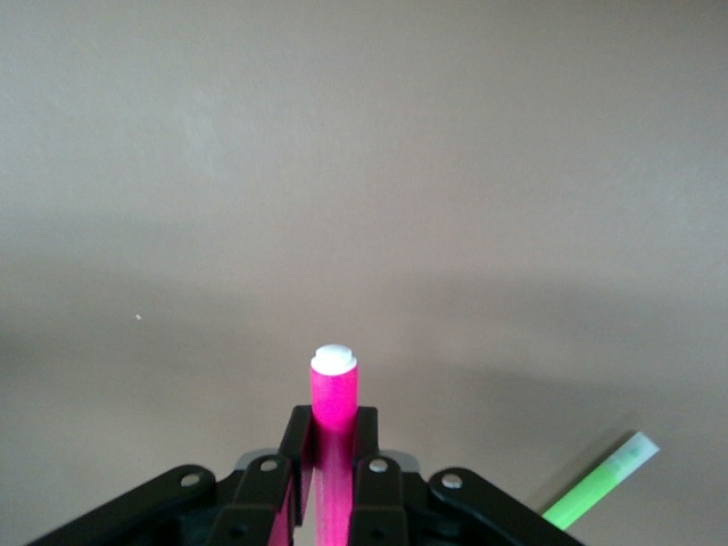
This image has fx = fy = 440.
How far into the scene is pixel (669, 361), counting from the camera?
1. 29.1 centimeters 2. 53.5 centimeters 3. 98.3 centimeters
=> 1
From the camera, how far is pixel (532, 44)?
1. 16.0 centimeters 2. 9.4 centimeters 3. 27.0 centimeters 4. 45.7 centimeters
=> 3
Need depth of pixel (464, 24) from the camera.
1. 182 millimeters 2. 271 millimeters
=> 2
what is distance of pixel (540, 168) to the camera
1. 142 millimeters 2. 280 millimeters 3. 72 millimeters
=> 2
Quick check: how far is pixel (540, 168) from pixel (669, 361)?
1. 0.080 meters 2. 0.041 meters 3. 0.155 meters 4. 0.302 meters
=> 3
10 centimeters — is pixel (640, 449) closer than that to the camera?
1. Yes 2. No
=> 2
